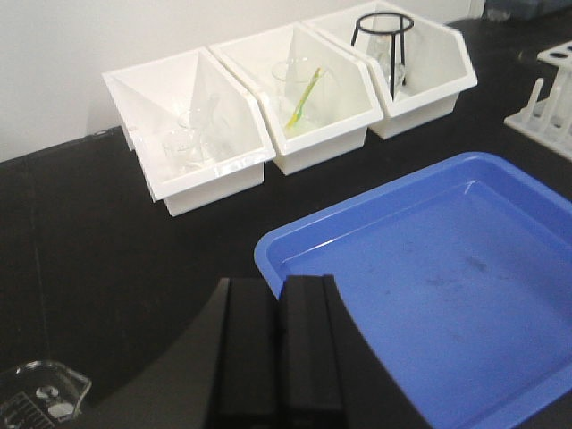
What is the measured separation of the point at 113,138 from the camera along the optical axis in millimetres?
702

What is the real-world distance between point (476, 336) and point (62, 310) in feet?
1.346

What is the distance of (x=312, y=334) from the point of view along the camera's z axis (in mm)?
88

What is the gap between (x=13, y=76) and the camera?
619mm

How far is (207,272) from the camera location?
48.3cm

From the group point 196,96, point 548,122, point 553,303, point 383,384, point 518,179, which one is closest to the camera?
point 383,384

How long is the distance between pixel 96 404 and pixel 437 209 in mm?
409

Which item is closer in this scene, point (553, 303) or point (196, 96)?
point (553, 303)

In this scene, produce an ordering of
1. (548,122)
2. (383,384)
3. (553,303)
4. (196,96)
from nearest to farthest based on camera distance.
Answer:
(383,384), (553,303), (548,122), (196,96)

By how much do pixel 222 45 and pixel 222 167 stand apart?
24.6 cm

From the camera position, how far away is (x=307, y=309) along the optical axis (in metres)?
0.095

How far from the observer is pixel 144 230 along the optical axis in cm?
54.0

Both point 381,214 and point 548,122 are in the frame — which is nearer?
point 381,214

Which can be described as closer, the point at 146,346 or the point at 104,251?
the point at 146,346

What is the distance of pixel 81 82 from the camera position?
0.665 m

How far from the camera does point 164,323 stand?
440 mm

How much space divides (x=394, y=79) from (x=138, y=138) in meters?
0.370

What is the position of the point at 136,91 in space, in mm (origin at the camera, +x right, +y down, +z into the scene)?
(-211, -152, 644)

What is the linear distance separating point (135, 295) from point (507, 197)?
17.23 inches

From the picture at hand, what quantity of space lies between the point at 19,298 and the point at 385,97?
49.7 cm

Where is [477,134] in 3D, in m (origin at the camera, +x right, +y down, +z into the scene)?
(0.281, -0.086, 0.630)

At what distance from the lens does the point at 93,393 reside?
1.282ft

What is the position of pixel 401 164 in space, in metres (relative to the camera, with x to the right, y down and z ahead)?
(0.164, -0.042, 0.595)
